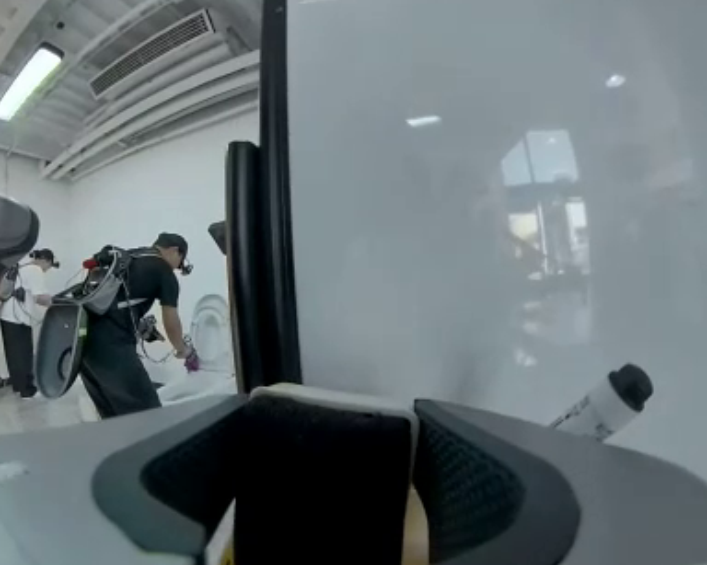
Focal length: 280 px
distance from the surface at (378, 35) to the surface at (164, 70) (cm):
241
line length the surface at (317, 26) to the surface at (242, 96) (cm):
244
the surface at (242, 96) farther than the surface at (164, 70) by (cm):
47
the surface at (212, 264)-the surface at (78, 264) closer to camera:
surface at (212, 264)
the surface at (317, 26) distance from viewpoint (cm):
15
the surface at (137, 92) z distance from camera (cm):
156
